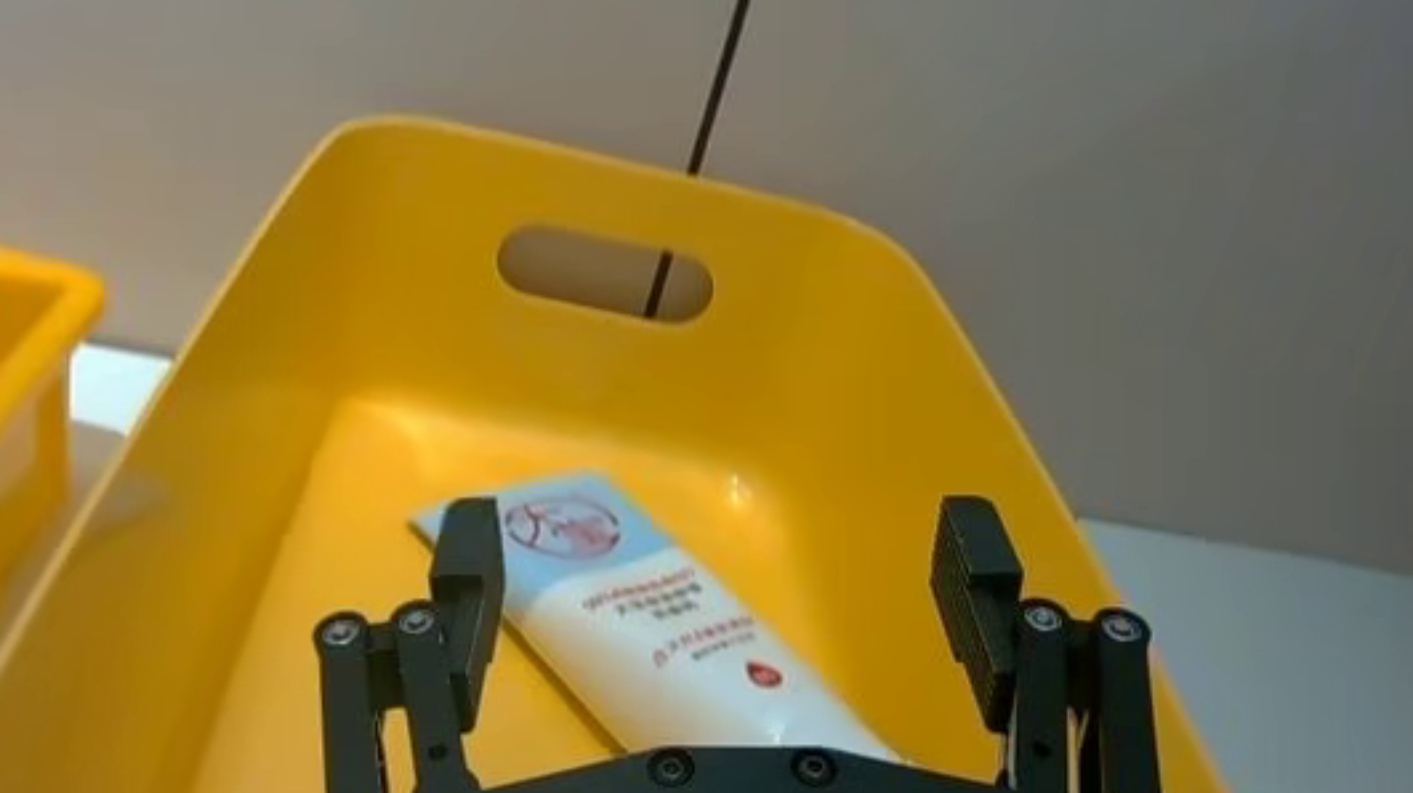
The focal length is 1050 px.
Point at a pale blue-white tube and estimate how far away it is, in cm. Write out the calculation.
Position in the image: (653, 629)
Endpoints: (601, 723), (731, 593)
Size in the image = sqrt((731 - 601)**2 + (723 - 593)**2) = 184 px
True size ~ 5.5 cm
Depth = focal length * true size / size in the image = 1050 * 5.5 / 184 = 31.4 cm
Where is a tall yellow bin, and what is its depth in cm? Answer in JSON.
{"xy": [280, 376], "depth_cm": 30.7}
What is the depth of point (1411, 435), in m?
0.45
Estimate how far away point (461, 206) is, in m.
0.37
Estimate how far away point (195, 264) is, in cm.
38.4
